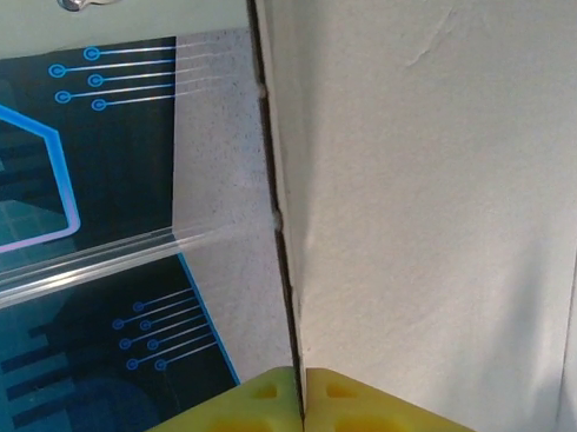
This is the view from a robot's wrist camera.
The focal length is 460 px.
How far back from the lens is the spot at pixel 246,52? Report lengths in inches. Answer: Approximately 14.7 inches
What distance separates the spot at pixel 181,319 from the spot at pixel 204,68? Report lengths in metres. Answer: Approximately 0.466 metres
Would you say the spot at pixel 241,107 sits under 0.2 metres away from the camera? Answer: No
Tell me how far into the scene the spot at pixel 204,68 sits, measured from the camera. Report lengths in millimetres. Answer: Approximately 469 millimetres
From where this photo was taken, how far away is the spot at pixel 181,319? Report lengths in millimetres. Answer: Approximately 789 millimetres
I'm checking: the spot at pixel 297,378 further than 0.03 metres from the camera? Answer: Yes
